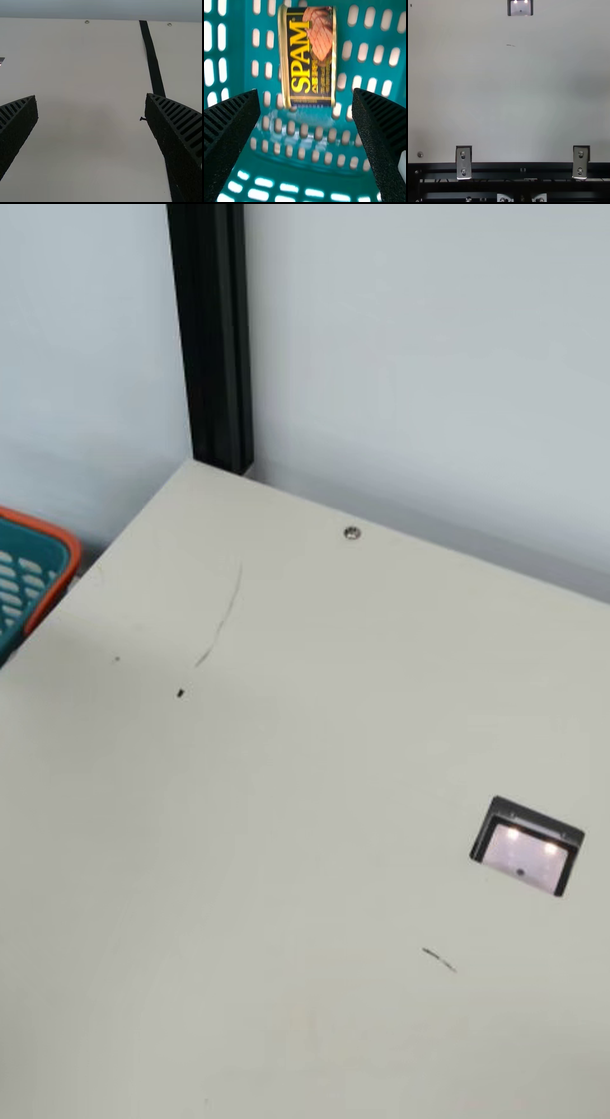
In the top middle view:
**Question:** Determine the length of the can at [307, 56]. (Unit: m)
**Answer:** 0.088 metres

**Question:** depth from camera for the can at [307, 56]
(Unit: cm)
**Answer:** 15.4 centimetres

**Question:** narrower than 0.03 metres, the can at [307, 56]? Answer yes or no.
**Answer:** no

